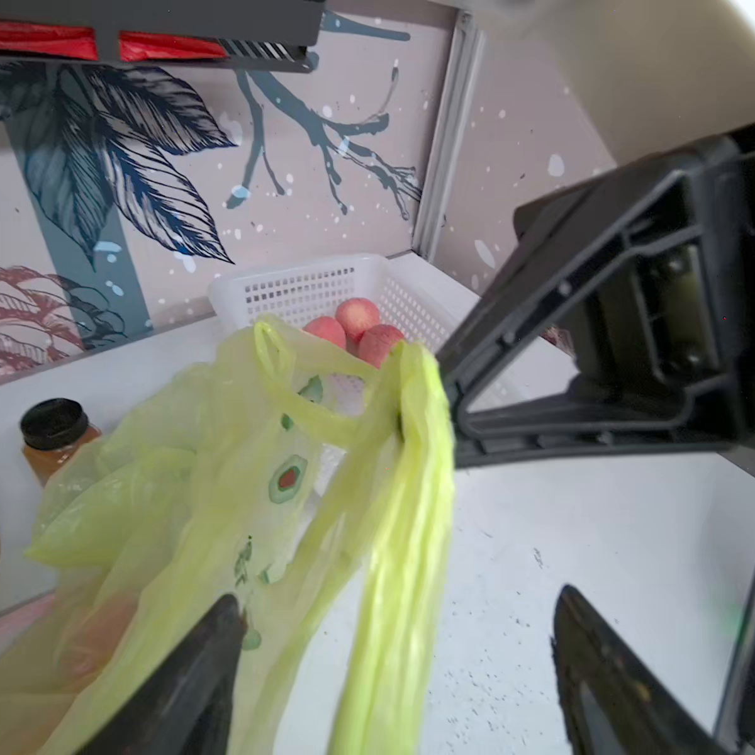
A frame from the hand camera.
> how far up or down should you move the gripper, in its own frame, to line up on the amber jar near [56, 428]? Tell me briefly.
The gripper should go 10.3 cm down.
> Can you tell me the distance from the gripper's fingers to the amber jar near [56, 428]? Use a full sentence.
The distance separating the amber jar near [56, 428] from the fingertips is 35.7 cm.
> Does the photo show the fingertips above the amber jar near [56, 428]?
No.
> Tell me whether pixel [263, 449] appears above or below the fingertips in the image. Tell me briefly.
In the image, pixel [263, 449] is above the fingertips.
